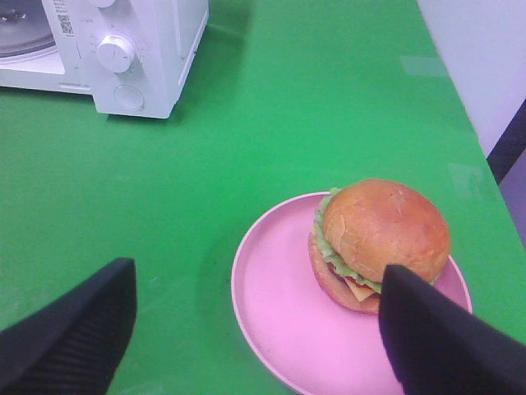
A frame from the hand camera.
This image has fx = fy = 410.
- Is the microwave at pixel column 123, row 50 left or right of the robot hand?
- left
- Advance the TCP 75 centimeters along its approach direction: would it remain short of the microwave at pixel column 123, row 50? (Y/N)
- N
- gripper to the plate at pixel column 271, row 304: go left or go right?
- right
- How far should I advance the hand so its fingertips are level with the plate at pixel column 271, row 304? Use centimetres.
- 21 centimeters
